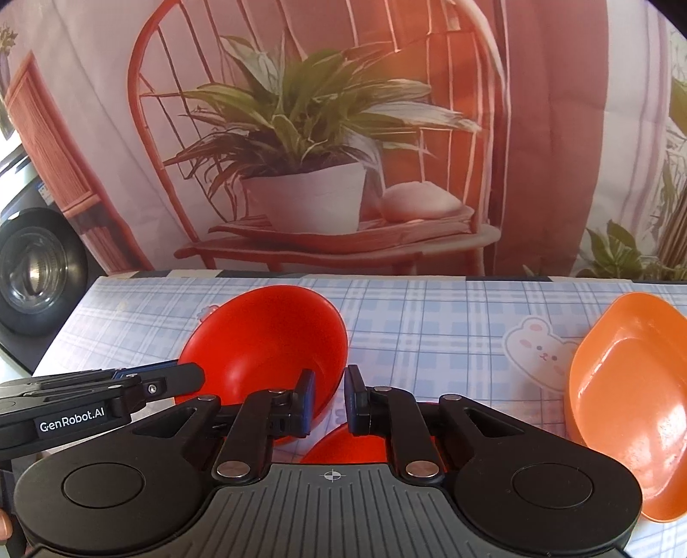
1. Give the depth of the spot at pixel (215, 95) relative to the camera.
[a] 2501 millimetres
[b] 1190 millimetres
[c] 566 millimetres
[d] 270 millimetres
d
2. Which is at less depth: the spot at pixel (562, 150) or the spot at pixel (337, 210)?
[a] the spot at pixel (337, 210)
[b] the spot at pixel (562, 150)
b
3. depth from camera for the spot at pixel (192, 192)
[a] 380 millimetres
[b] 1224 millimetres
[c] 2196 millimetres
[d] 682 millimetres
a
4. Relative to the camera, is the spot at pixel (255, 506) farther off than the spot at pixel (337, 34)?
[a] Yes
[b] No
b
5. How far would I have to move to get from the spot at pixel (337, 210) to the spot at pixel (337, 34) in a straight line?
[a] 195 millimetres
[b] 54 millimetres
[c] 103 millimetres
a
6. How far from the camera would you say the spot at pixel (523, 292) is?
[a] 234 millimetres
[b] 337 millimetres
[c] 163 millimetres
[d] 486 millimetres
a
